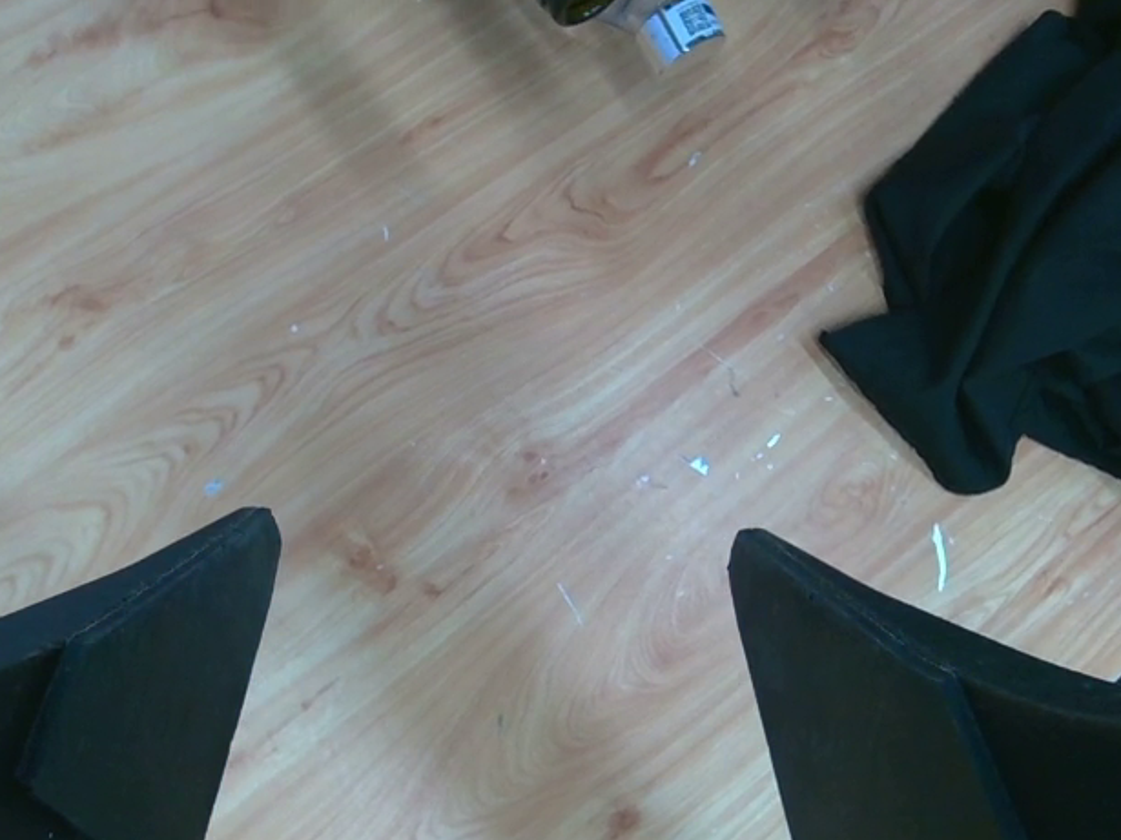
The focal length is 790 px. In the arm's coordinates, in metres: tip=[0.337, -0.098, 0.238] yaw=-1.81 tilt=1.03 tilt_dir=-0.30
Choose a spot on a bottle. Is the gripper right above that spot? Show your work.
Bottle: pixel (675, 31)
Spot straight below the gripper: (453, 547)
Gap right in the image ~ 0.081 m
Gap up in the image ~ 0.212 m
Image right, in the arm's axes = (cos(yaw), sin(yaw)) = (cos(-1.81), sin(-1.81)) = (-0.237, -0.972)
Image up, in the arm's axes = (-sin(yaw), cos(yaw)) = (0.972, -0.237)
Move = gap right * image right + gap up * image up = 0.081 * (-0.237, -0.972) + 0.212 * (0.972, -0.237) = (0.187, -0.129) m
New position = tip + move = (0.337, -0.098) + (0.187, -0.129) = (0.524, -0.227) m
Distance to move = sqrt(0.187**2 + (-0.129)**2) = 0.227 m
Lined up (within 0.02 m)? 0.227 >= 0.02, so no
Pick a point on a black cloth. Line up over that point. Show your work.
Black cloth: pixel (1067, 208)
Spot straight below the gripper: (453, 547)
Gap right in the image ~ 0.276 m
Gap up in the image ~ 0.161 m
Image right, in the arm's axes = (cos(yaw), sin(yaw)) = (cos(-1.81), sin(-1.81)) = (-0.237, -0.972)
Image up, in the arm's axes = (-sin(yaw), cos(yaw)) = (0.972, -0.237)
Move = gap right * image right + gap up * image up = 0.276 * (-0.237, -0.972) + 0.161 * (0.972, -0.237) = (0.091, -0.306) m
New position = tip + move = (0.337, -0.098) + (0.091, -0.306) = (0.428, -0.404) m
Distance to move = sqrt(0.091**2 + (-0.306)**2) = 0.319 m
Lined up to begin with (within 0.02 m)? 0.319 >= 0.02, so no
